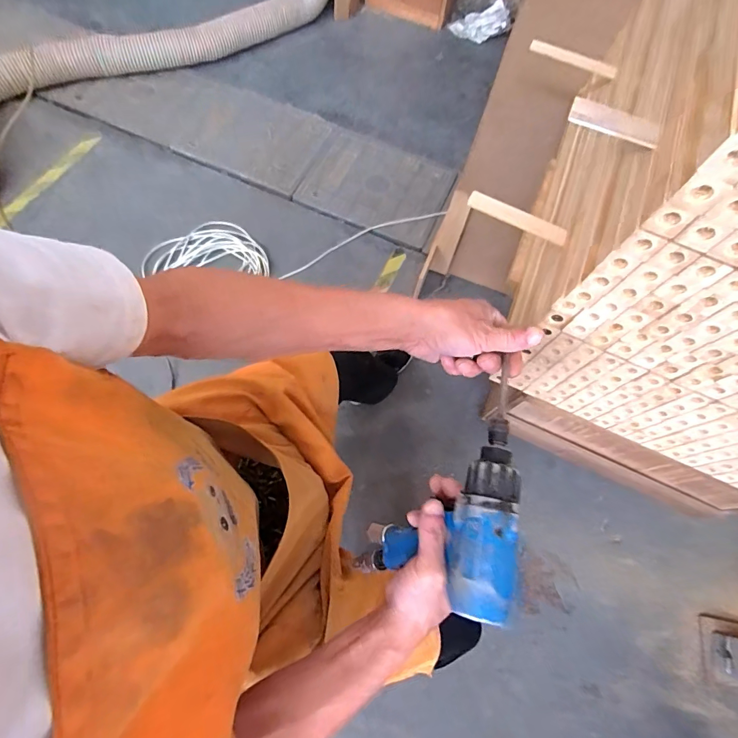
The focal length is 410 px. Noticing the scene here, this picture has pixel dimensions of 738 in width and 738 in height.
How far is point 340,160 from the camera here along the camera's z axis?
5.401 feet

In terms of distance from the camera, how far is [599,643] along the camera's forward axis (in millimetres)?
1048

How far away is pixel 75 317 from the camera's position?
10.15 inches

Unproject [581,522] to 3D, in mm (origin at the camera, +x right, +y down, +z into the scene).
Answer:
(596, 429, 1159)

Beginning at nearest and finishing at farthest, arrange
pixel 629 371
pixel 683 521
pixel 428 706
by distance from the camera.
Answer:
pixel 629 371 < pixel 428 706 < pixel 683 521

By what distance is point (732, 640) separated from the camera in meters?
1.055

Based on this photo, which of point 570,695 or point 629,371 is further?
point 570,695

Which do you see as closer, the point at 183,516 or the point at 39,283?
the point at 39,283

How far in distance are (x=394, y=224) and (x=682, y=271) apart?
4.143 ft

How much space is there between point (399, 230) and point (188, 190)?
32.08 inches

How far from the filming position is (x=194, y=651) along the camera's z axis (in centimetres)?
24.9

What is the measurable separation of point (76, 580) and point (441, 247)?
4.322ft

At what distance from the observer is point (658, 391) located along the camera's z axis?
1.486 feet

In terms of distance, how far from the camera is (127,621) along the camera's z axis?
0.214m

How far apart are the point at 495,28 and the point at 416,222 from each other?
1.357m

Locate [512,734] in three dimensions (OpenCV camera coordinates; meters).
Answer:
(0.332, 0.844, 0.953)

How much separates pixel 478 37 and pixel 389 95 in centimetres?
65.1

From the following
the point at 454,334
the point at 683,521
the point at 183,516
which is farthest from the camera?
the point at 683,521

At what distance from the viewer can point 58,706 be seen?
0.179 meters

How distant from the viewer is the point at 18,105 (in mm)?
1783

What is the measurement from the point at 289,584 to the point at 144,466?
0.948ft

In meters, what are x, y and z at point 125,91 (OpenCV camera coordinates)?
(-1.070, -1.217, 1.811)

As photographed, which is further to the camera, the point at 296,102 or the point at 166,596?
the point at 296,102
